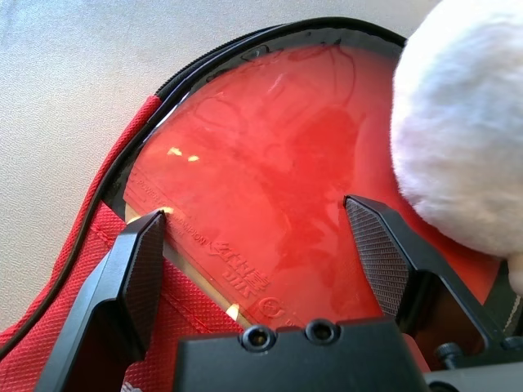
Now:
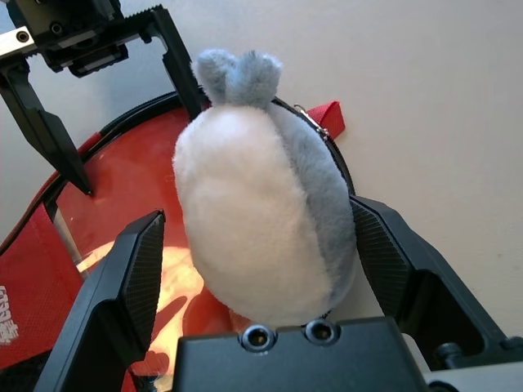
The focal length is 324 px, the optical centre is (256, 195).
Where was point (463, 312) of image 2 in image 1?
on the gripper
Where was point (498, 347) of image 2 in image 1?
on the gripper
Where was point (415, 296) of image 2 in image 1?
on the gripper
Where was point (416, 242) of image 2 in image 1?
on the gripper
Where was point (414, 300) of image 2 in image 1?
on the gripper
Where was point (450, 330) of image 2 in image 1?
on the gripper
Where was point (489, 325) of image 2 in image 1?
on the gripper
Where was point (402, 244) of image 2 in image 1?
on the gripper
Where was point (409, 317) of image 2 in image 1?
on the gripper
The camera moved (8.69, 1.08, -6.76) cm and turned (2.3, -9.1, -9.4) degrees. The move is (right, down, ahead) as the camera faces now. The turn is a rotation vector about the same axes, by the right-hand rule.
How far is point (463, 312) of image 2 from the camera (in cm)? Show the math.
Same point in image 1: it moves with the camera, so can't triangulate
Estimated depth ≈ 6.7 cm
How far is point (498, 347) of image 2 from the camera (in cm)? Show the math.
Same point in image 1: it moves with the camera, so can't triangulate
Estimated depth ≈ 6.0 cm
